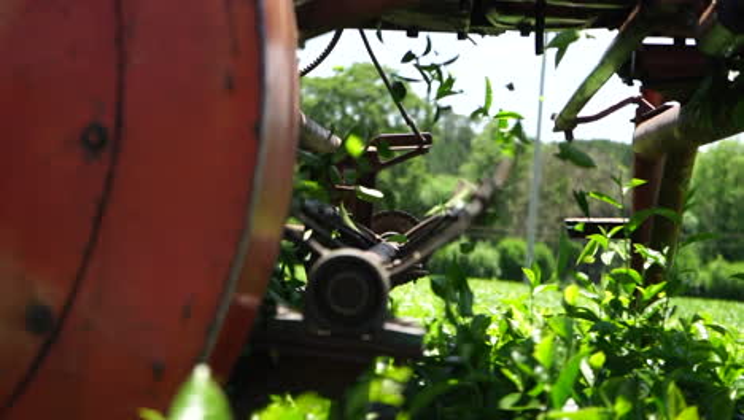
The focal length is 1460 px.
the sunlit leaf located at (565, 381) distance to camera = 2.0 meters
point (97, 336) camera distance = 1.9 meters
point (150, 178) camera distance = 1.9 meters
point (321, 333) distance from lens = 2.0 meters
